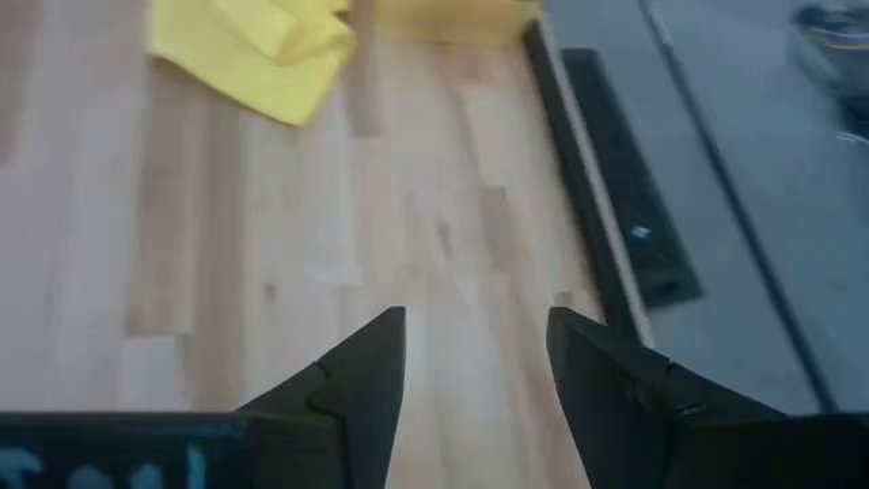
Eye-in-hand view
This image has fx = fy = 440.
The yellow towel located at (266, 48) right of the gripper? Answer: No
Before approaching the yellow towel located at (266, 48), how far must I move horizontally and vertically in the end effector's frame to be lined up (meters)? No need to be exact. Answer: 0.18 left, 0.09 up
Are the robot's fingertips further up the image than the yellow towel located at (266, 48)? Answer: No
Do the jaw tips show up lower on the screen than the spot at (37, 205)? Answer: Yes
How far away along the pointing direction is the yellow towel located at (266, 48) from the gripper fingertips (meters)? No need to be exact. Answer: 0.38
